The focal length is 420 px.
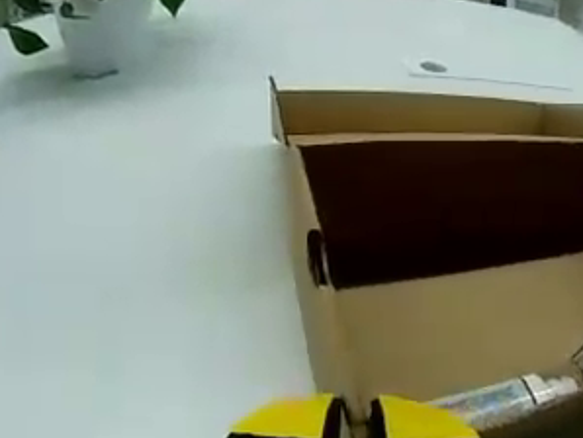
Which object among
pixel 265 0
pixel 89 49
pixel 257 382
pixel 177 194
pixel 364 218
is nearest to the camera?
pixel 257 382

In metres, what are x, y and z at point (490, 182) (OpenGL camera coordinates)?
(0.124, 0.023, -0.237)

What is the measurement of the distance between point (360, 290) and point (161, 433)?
14.5 centimetres

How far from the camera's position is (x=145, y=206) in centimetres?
31.4

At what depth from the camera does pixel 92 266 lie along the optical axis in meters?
0.267

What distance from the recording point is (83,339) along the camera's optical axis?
224 mm

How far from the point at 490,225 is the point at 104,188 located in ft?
1.008

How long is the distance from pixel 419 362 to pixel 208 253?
0.506 feet

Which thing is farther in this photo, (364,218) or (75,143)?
(75,143)

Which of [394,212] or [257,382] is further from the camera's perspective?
[394,212]

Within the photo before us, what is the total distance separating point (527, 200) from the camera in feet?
0.819

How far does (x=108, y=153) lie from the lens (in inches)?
14.62

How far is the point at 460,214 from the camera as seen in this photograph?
24.9cm

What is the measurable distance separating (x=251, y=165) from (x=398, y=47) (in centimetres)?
38.5

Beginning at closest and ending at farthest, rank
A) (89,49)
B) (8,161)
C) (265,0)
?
(8,161) < (89,49) < (265,0)

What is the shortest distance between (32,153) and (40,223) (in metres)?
0.126

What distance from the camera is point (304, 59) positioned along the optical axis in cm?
54.2

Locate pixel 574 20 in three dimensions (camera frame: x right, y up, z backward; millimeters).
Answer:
(2203, 1611, -2442)

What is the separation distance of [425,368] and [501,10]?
1116 mm

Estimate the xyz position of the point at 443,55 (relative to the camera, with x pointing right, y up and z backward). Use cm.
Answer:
(23.3, 26.0, -58.3)

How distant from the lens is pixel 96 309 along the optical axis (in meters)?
0.241

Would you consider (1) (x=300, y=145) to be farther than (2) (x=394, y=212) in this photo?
No

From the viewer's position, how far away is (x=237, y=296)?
0.252 metres
